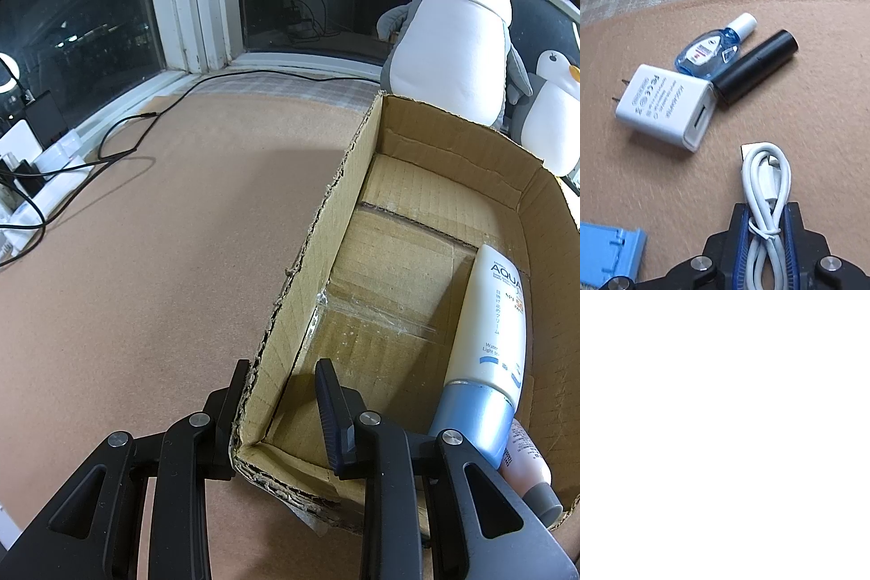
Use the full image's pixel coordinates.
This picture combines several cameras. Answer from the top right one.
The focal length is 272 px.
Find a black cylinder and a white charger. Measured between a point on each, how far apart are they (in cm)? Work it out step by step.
Black cylinder: at (757, 65), depth ≈ 14.1 cm
White charger: at (665, 113), depth ≈ 12.7 cm
Offset in the image plane ≈ 5.2 cm
Depth offset = 14.1 - 12.7 = 1.4 cm
Straight-line distance = √(offset in the image plane² + depth offset²) = √(5.2² + 1.4²) = 5.4 cm
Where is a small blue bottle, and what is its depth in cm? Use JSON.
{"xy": [707, 52], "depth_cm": 14.3}
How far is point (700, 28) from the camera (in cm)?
17.2
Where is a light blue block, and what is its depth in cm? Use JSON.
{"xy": [591, 254], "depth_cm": 11.8}
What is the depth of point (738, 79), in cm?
13.9
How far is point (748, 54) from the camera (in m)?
0.14
